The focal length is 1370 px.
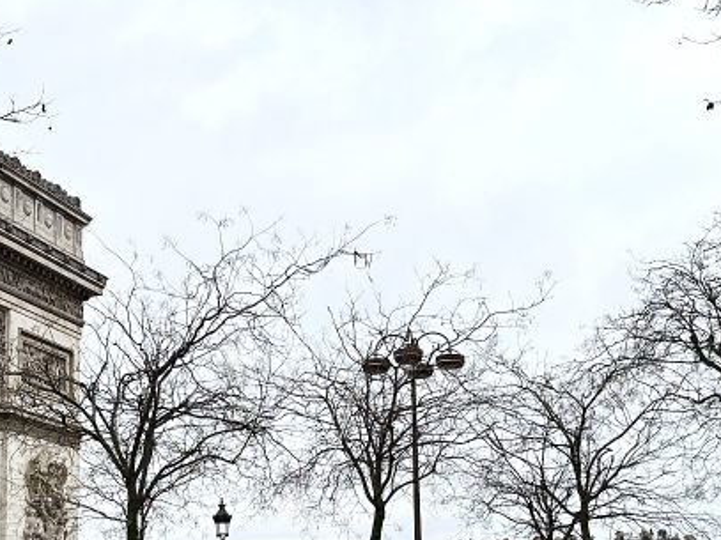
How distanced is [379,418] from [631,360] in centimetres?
493

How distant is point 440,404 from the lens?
28.8 m

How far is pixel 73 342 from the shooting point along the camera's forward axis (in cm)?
5739

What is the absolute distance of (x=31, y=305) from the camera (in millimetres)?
53808

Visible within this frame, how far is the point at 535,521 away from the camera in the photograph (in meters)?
31.8

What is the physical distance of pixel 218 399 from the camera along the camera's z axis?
2463cm

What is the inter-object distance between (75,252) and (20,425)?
10.5 meters

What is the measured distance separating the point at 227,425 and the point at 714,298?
9.32 meters

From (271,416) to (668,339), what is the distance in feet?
24.6

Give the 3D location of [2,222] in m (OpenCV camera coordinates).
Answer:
(-13.69, -1.85, 51.33)

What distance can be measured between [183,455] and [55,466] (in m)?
24.9

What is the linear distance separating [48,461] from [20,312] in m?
5.96

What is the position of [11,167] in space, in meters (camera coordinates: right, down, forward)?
(-14.11, -4.18, 54.33)

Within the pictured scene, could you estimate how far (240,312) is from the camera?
24567mm

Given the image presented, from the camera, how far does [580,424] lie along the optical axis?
29.9 m

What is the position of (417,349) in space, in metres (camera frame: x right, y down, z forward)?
(0.96, 1.40, 24.31)

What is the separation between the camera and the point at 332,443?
28.7 m

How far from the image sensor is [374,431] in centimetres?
2774
